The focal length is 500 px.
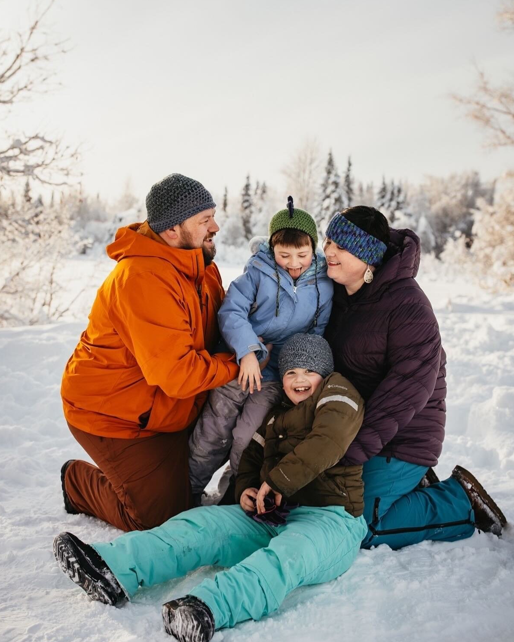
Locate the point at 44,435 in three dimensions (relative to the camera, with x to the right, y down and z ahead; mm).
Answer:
(-1771, 951, 4143)

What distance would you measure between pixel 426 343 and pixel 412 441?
56 cm

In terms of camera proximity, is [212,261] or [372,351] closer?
[372,351]

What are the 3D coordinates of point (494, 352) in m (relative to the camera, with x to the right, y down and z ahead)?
(2.76, 0.36, 5.88)

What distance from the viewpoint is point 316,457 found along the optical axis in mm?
2378

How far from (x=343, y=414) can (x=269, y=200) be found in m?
47.3

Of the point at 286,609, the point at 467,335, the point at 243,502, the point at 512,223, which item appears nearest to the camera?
the point at 286,609

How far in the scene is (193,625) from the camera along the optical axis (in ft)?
5.79

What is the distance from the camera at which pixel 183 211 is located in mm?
2877

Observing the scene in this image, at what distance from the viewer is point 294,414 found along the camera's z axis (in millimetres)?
2657

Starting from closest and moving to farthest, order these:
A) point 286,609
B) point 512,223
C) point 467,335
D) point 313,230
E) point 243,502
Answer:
point 286,609 → point 243,502 → point 313,230 → point 467,335 → point 512,223

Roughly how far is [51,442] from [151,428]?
1.54 m

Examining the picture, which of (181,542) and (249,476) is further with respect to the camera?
(249,476)

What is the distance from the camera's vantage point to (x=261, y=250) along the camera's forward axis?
3156mm

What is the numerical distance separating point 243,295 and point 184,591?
1596mm

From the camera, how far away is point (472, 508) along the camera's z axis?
2755 mm

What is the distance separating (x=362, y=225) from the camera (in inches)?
112

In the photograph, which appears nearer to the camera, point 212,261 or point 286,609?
point 286,609

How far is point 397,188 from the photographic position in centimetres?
4644

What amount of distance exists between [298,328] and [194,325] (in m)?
0.65

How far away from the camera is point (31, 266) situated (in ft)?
33.1

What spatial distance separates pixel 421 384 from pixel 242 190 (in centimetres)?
4453

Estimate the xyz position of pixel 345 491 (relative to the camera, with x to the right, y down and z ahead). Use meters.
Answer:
(0.44, 0.85, 2.53)
